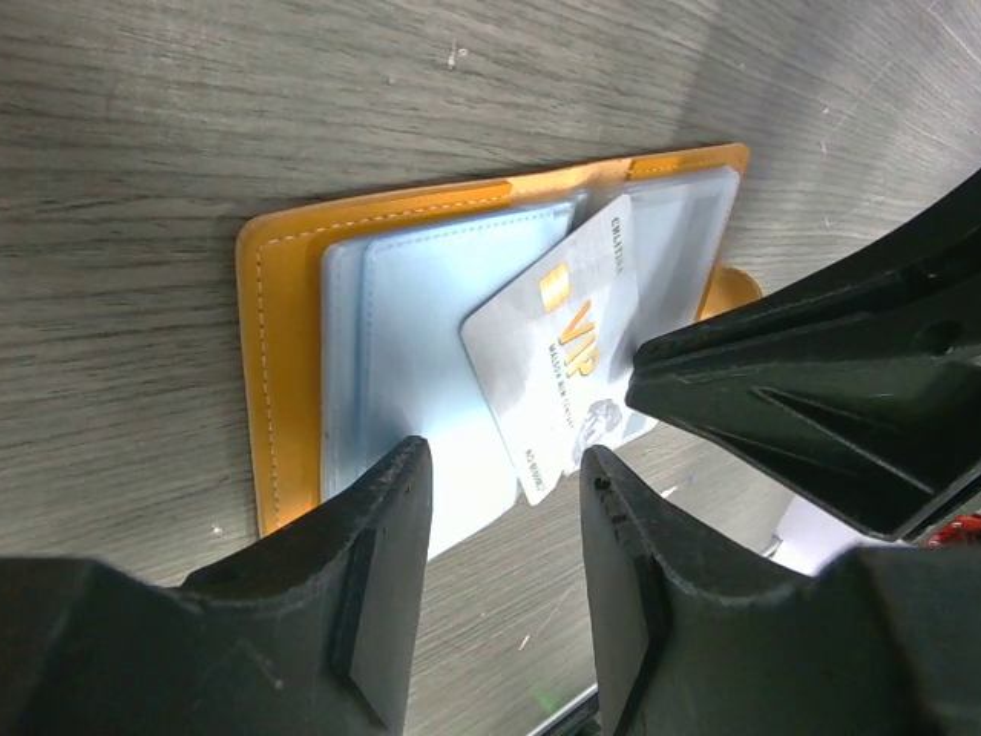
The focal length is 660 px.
Prompt: How far ahead of the fingertips, along the approach axis, is the white credit card at <547, 336> (cm)? Just the number.
Response: 2.9

Prompt: What's the sideways correction so the jaws line up with the white credit card at <547, 336> (cm)? Just the number. Count right as positive.
Response: 1.1

